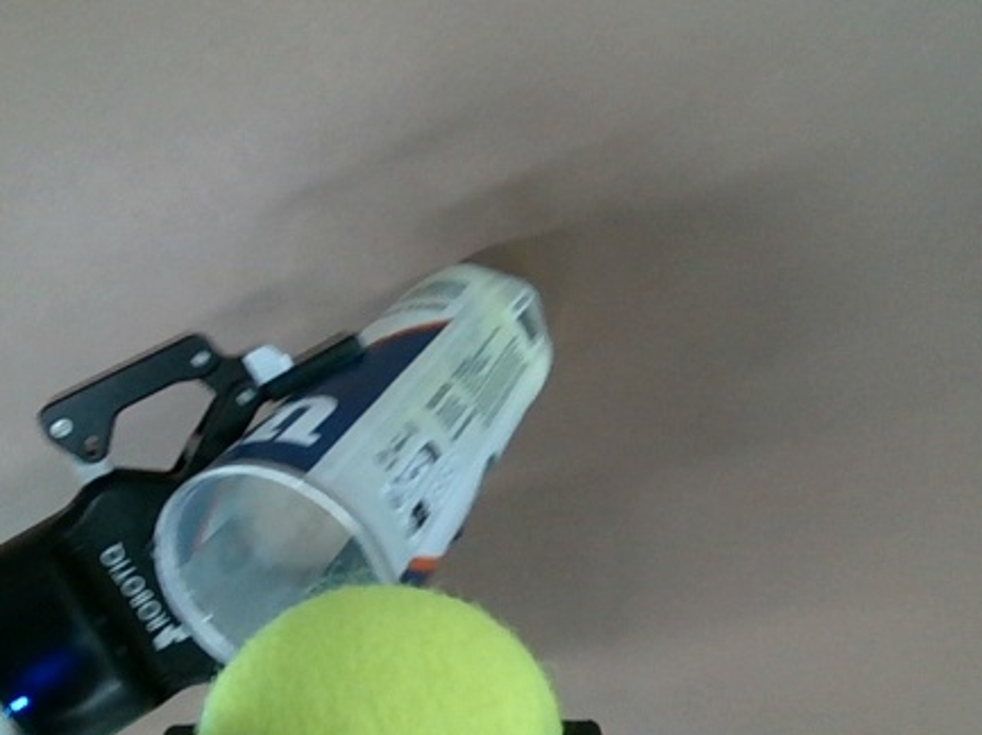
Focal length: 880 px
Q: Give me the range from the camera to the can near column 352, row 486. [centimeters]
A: 22.9 centimeters
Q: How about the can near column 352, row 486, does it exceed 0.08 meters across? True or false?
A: false
